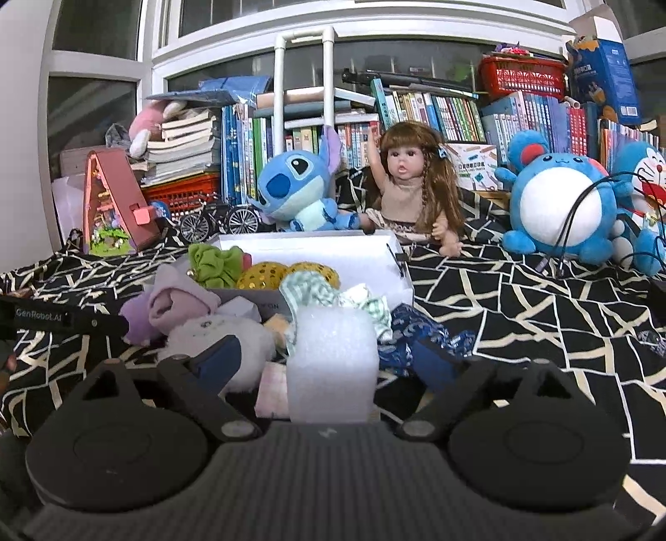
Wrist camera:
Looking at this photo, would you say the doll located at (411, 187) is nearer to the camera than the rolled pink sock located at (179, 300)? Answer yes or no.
no
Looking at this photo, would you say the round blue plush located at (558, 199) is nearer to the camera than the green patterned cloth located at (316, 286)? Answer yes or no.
no
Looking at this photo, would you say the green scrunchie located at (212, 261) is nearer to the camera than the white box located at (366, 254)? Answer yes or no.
yes
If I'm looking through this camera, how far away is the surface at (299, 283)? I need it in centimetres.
about 22.8 cm
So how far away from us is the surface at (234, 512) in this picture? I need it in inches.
about 1.5 in
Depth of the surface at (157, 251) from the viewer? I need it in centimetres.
about 58.6 cm
